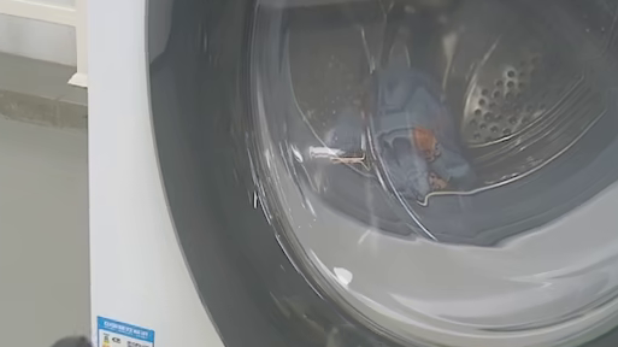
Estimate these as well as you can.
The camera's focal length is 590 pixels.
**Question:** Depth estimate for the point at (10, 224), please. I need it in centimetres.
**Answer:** 90.5 cm

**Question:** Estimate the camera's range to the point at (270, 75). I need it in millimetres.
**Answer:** 475 mm

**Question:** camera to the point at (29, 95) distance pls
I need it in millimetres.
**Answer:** 1145 mm

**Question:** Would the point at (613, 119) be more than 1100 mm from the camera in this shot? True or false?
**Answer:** False

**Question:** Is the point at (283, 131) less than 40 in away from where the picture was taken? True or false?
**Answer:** True

